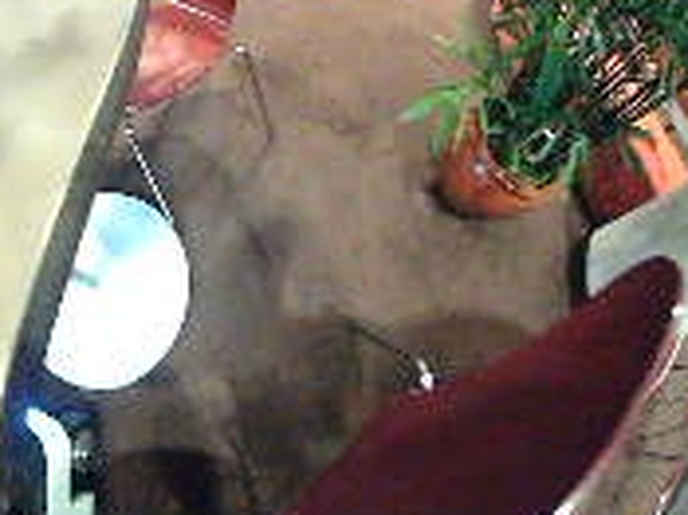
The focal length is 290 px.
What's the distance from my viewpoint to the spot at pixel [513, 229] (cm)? Around 110.2 centimetres.
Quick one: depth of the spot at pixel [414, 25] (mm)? Its depth is about 1383 millimetres.
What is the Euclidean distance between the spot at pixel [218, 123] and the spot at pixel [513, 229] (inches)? Just about 46.9 inches.
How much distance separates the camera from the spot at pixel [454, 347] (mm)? It's roughly 927 millimetres from the lens.
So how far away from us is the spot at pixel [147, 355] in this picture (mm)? About 656 millimetres.
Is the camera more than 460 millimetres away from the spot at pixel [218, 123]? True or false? True.
